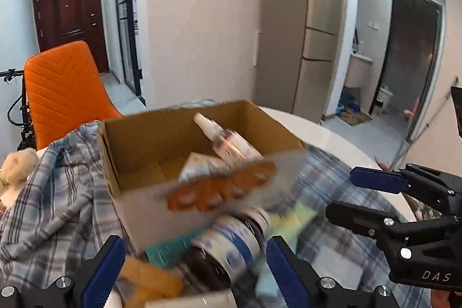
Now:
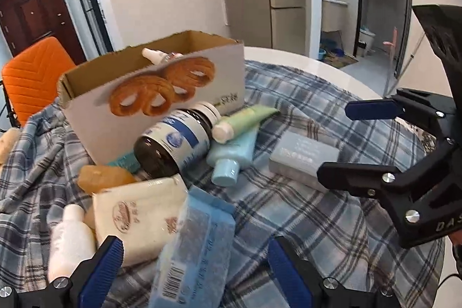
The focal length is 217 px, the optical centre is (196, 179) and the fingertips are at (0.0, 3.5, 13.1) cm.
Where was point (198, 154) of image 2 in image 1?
[247, 267]
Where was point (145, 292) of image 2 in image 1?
out of view
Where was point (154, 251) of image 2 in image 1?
out of view
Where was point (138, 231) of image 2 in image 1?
out of view
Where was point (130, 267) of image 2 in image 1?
out of view
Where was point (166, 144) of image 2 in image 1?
[225, 264]
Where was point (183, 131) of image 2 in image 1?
[241, 249]
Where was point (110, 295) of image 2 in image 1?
out of view
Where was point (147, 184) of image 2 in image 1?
[201, 299]
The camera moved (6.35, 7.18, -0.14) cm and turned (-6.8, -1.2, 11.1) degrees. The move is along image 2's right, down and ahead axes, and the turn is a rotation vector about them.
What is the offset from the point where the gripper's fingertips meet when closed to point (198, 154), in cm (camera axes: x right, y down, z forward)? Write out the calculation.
In image 1: (247, 267)
Lens distortion: too large to triangulate
Estimated depth ~ 19.8 cm
Right of the camera = (x - centre x) * depth / focal length = (198 - 196) * 19.8 / 217 = 0.2 cm
Down from the camera = (y - centre y) * depth / focal length = (154 - 179) * 19.8 / 217 = -2.3 cm
From the fingertips = (right, down, depth) - fingertips = (0.2, -2.3, 19.8) - (0.0, 3.5, 13.1) = (0.2, -5.8, 6.7) cm
Is that point where the fingertips would close? no
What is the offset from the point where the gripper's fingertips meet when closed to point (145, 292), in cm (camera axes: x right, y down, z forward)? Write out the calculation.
In image 1: out of view, so can't triangulate
Estimated depth ~ 14.0 cm
Right of the camera ~ -3.7 cm
Down from the camera ~ 8.2 cm
From the fingertips = (right, down, depth) - fingertips = (-3.7, 8.2, 14.0) - (0.0, 3.5, 13.1) = (-3.7, 4.7, 0.9) cm
Is that point where the fingertips would close? no
